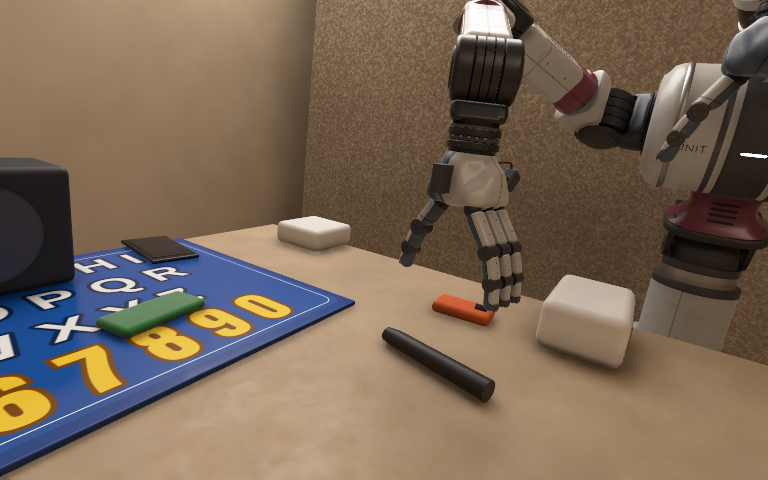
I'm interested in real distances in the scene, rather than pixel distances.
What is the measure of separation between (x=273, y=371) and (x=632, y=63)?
1.304 meters

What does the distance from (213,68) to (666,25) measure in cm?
155.4

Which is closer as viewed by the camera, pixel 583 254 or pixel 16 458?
pixel 16 458

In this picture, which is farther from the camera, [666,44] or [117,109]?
[117,109]

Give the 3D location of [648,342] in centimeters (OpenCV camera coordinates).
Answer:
(44.3, 17.2, 72.9)

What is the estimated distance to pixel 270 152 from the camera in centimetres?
208.8

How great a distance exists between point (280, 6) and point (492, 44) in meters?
1.812

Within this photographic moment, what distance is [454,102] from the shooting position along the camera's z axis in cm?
47.3

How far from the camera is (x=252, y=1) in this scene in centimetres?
181.4

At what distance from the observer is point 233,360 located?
1.716ft

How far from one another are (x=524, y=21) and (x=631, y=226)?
879 millimetres

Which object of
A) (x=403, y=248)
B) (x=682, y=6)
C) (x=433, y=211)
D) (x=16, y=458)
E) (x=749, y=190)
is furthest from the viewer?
(x=682, y=6)

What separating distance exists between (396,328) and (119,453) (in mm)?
389

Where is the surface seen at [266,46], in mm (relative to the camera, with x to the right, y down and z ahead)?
(-520, -857, 1927)

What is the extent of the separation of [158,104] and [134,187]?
1.027 feet

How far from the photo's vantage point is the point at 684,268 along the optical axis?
0.908 metres

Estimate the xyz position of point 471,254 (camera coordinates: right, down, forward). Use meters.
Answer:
(0.322, 0.053, 1.600)

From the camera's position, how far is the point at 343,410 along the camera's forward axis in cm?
46.4

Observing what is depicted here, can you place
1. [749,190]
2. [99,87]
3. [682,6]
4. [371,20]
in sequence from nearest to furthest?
[749,190] → [682,6] → [99,87] → [371,20]

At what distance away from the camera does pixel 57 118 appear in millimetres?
1324

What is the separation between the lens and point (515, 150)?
1461mm

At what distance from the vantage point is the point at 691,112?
506 mm

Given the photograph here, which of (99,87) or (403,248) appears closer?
(403,248)
